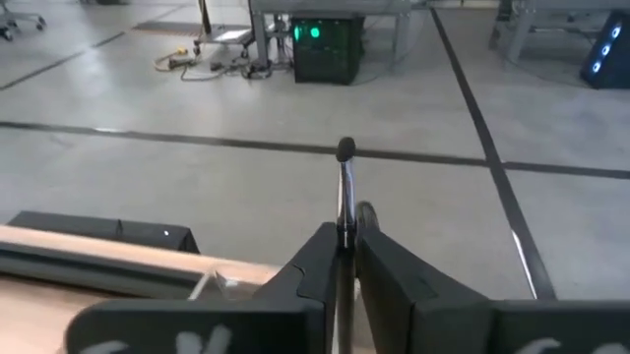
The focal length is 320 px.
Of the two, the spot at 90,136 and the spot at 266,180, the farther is the spot at 90,136.
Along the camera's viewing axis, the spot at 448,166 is 5.5 ft out.
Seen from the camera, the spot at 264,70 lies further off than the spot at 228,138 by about 2.6 ft.
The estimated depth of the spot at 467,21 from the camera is 12.2 ft.
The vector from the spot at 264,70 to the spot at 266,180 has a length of 4.8 ft.
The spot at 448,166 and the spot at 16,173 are 7.6 ft apart.
